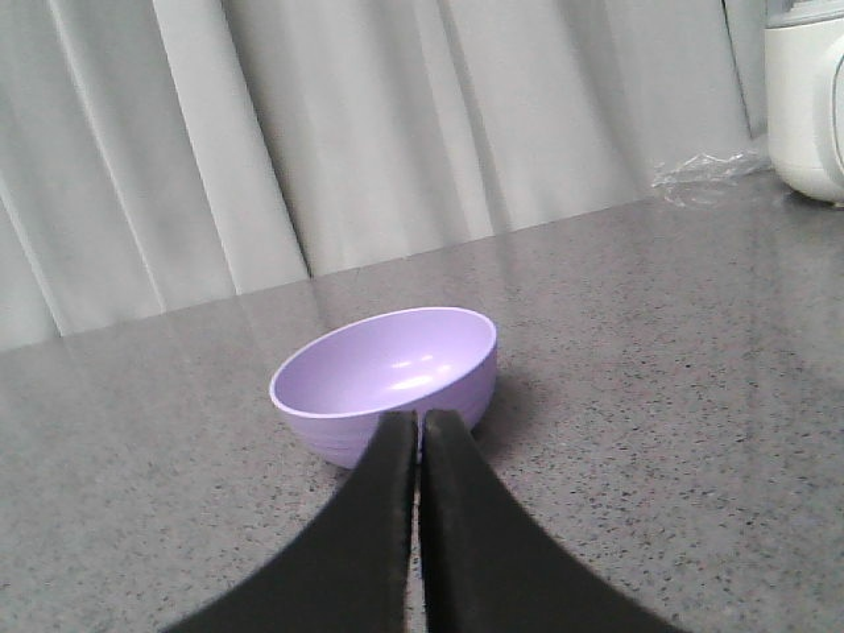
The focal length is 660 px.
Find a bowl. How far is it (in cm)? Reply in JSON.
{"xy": [387, 379], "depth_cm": 42.9}
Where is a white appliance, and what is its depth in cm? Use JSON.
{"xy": [805, 91], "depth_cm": 56.0}
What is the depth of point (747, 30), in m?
0.738
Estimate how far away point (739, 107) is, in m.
0.776
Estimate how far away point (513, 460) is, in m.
0.354
